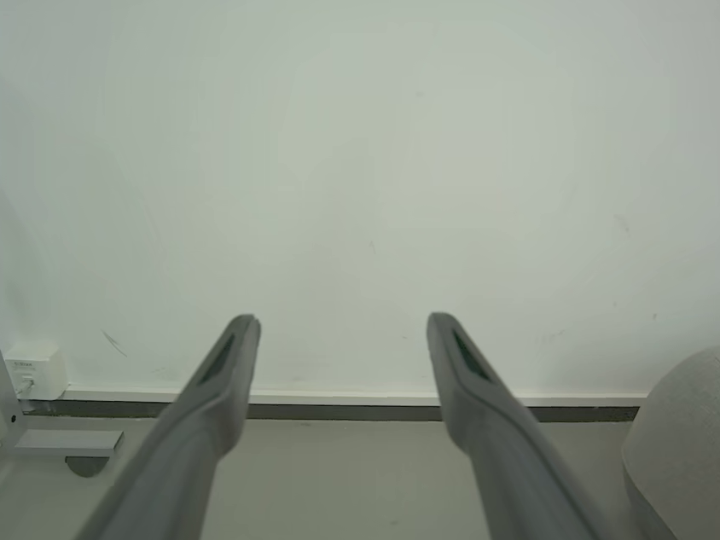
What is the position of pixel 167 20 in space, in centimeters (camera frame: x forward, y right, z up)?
(56.7, -26.4, 34.5)

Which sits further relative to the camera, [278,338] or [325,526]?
[278,338]

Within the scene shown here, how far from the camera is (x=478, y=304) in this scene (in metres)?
0.771

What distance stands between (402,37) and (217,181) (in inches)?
13.50

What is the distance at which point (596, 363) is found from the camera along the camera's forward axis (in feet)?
2.773

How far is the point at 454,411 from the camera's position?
87 millimetres

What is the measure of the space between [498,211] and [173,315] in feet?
1.936

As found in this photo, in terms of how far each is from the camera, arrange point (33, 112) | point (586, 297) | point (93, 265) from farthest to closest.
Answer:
1. point (586, 297)
2. point (93, 265)
3. point (33, 112)

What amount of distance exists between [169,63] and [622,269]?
81.6cm

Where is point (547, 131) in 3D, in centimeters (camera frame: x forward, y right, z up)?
(66.8, 28.8, 21.3)

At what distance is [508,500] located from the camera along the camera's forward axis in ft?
0.208

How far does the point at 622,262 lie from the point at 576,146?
235mm

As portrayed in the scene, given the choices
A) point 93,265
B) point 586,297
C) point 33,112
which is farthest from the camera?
point 586,297

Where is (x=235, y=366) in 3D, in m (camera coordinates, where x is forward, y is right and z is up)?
(0.087, -0.027, -0.021)

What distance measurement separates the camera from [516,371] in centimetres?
83.5

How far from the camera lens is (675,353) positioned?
2.787 feet

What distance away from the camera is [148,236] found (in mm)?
672

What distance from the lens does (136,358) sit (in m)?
0.752

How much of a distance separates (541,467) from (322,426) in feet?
2.662

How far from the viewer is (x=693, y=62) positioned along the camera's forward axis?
64.6cm

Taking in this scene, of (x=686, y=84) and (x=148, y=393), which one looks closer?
(x=686, y=84)

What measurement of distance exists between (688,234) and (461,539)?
0.647 meters

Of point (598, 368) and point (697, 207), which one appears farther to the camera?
point (598, 368)
